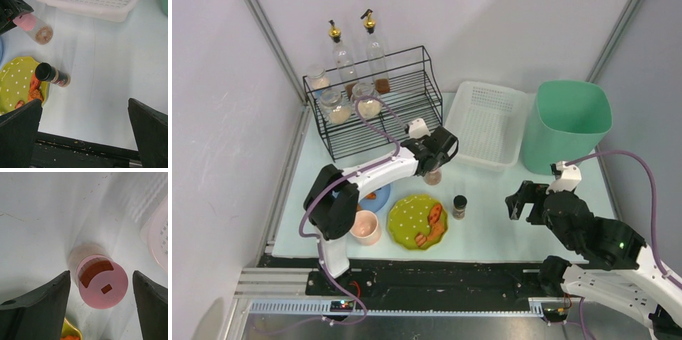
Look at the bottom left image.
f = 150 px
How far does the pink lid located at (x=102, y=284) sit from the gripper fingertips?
16 mm
